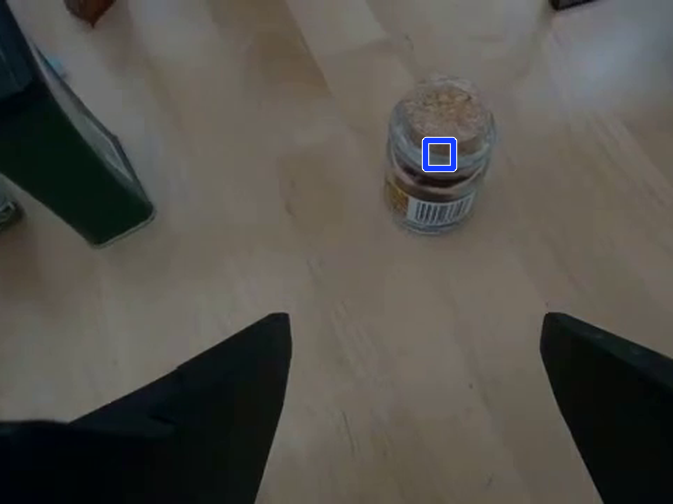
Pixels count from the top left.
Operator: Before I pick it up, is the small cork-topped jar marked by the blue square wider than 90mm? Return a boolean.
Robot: false
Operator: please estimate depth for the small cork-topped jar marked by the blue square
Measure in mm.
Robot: about 158mm
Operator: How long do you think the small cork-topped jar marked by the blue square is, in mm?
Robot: about 63mm
